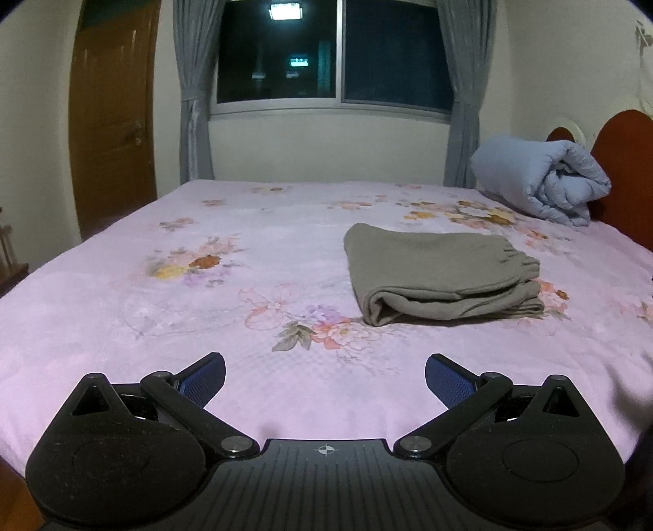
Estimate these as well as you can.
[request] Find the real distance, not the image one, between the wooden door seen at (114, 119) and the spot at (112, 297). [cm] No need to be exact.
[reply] 192 cm.
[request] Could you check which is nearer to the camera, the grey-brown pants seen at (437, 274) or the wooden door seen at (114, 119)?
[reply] The grey-brown pants.
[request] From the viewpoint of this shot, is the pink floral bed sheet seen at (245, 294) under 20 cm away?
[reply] No.
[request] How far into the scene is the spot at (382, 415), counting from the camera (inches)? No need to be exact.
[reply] 9 in.
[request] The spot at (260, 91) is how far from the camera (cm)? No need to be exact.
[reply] 162 cm.
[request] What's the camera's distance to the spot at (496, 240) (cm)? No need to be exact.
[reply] 47 cm.
